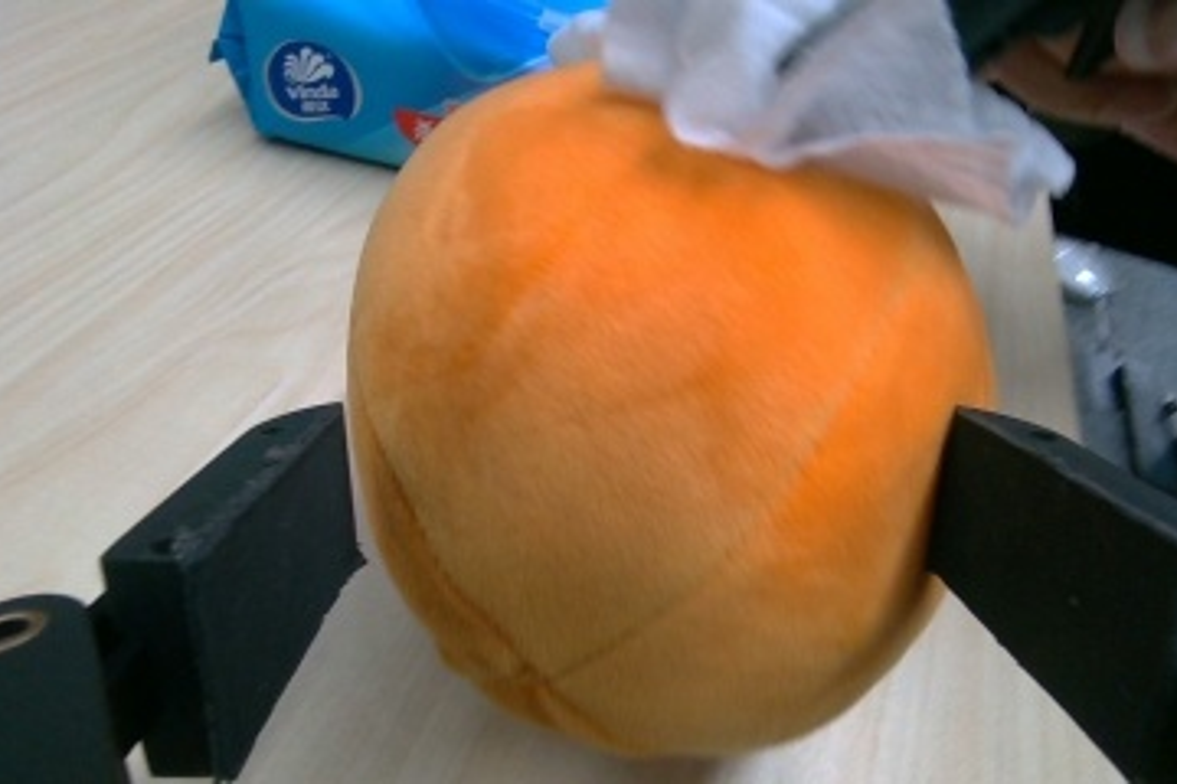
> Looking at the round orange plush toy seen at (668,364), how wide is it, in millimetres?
76
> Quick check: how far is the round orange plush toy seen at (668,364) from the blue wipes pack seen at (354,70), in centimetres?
21.0
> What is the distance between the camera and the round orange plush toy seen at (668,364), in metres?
0.083
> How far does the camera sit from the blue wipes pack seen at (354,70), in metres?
0.241
